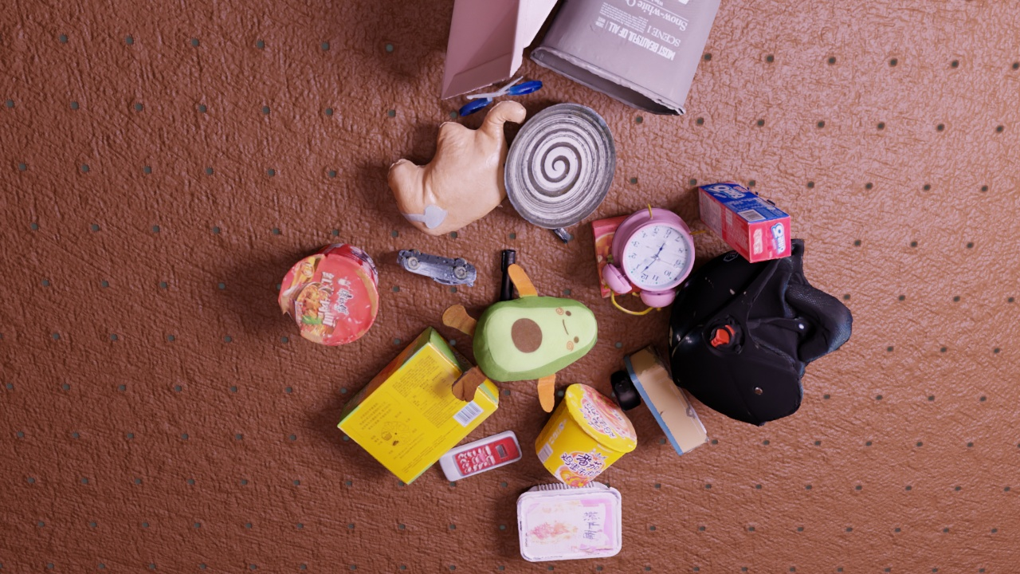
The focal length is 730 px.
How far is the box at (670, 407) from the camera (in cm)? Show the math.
Opposite edges: (634, 352), (696, 447)
True size ≈ 17.9 cm
Size in the image = √((696 - 634)² + (447 - 352)²) = 113 px
Distance from the camera = focal length × true size / size in the image = 730 × 17.9 / 113 = 115.6 cm
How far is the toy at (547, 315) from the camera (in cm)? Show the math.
Opposite edges: (443, 323), (597, 324)
True size ≈ 23.1 cm
Size in the image = √((597 - 443)² + (324 - 323)²) = 154 px
Distance from the camera = focal length × true size / size in the image = 730 × 23.1 / 154 = 109.5 cm
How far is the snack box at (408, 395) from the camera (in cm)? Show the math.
Opposite edges: (356, 443), (453, 350)
True size ≈ 21.4 cm
Size in the image = √((453 - 356)² + (443 - 350)²) = 134 px
Distance from the camera = focal length × true size / size in the image = 730 × 21.4 / 134 = 116.6 cm
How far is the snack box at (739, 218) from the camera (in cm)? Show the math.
Opposite edges: (701, 186), (789, 255)
True size ≈ 15.3 cm
Size in the image = √((789 - 701)² + (255 - 186)²) = 112 px
Distance from the camera = focal length × true size / size in the image = 730 × 15.3 / 112 = 99.7 cm
